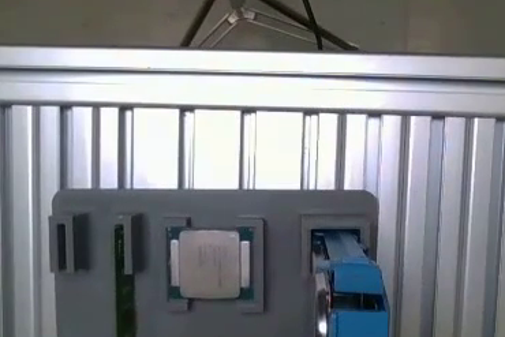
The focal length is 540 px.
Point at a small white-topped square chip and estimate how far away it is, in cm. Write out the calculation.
Position in the image: (210, 274)
Endpoints: (209, 229), (209, 298)
Size in the image = 298 − 229 = 69 px
Actual size ≈ 4.2 cm
Distance from the camera = focal length × actual size / size in the image = 540 × 4.2 / 69 = 32.9 cm
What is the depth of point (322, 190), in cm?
34.7
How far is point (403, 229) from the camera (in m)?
0.35
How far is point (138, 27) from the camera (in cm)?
116.6
